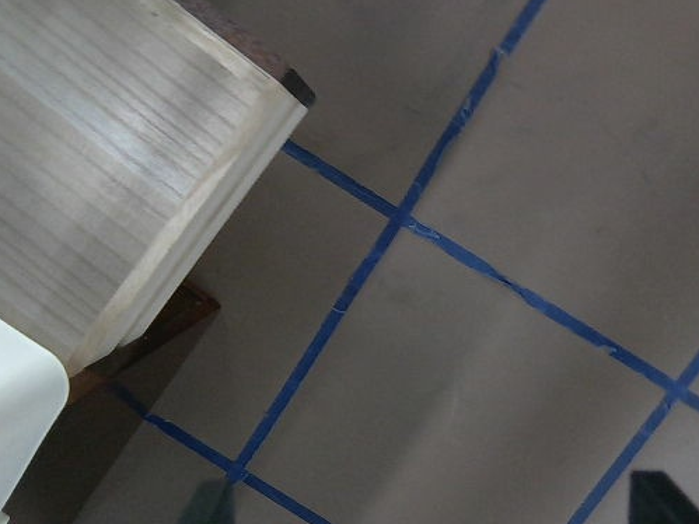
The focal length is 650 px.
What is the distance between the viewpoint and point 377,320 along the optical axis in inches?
19.15

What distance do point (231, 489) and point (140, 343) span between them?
0.203 meters

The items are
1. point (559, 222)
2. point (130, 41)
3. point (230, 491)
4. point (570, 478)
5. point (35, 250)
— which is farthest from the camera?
point (230, 491)

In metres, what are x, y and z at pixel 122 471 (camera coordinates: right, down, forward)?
(-0.184, 0.171, 0.539)

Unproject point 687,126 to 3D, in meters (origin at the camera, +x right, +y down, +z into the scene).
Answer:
(0.230, -0.092, 0.433)

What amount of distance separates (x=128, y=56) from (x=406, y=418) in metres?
0.314

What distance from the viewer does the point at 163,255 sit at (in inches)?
12.49

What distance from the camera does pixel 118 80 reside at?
0.367 metres

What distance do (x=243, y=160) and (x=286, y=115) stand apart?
3.3 centimetres

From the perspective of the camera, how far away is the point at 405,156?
18.26 inches

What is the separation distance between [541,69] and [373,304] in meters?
0.205

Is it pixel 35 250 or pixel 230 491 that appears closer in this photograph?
pixel 35 250

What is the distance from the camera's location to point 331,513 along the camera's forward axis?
51.8 centimetres

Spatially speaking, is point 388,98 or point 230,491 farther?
point 230,491

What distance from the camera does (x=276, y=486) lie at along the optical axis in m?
0.521

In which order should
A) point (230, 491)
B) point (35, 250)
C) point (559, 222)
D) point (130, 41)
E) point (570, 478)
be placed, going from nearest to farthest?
point (130, 41) → point (35, 250) → point (559, 222) → point (570, 478) → point (230, 491)

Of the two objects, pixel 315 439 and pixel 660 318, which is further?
pixel 315 439

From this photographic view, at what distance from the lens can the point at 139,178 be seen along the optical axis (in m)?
0.372

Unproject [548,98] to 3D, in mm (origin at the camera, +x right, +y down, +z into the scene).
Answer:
(137, -113, 443)

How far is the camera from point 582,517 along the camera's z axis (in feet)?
1.601

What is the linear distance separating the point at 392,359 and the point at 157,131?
236 mm

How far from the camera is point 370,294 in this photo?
0.484 m

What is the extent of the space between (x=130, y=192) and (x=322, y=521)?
304 mm
